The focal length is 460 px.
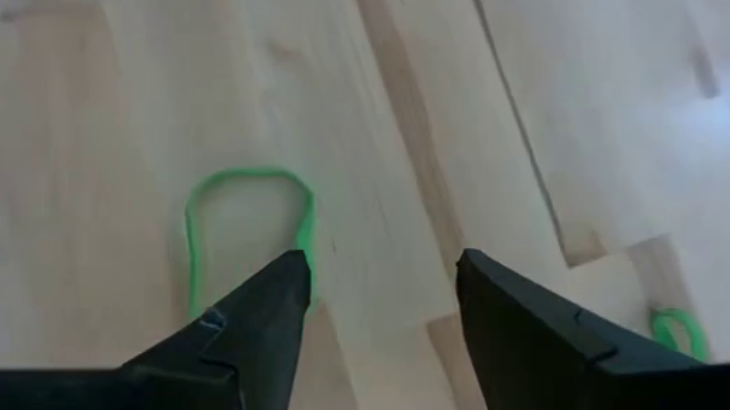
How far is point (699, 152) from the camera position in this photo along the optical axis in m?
0.184

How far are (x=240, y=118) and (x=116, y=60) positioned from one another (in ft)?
0.154

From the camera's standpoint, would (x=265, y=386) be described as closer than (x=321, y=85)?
Yes

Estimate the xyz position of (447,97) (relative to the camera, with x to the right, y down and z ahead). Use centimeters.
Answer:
(3.0, -4.0, 17.1)

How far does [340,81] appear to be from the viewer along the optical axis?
0.165 m

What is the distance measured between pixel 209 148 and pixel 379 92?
0.063 metres

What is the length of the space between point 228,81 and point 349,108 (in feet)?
0.143

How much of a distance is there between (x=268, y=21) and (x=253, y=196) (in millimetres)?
64

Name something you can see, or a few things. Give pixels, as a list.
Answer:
- green rubber band (247, 229)

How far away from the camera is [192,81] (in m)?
0.158

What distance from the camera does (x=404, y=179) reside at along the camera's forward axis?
0.166m

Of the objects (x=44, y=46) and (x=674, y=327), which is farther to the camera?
(x=674, y=327)

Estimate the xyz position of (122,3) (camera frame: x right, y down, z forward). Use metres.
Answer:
(-0.086, -0.071, 0.156)

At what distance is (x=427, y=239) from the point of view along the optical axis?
16.5 centimetres

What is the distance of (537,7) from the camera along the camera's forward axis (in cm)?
18.0

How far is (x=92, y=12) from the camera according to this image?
15.5 centimetres

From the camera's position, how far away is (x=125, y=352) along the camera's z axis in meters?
0.147
